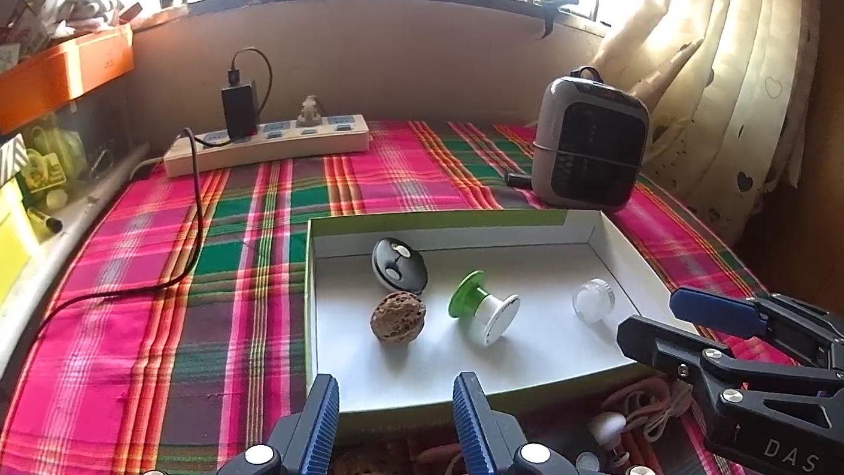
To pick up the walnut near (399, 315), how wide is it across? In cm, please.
2.9 cm or so.
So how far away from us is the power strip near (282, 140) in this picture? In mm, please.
The camera is 385 mm from the power strip near (282, 140).
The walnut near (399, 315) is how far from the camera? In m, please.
Its depth is about 0.195 m.
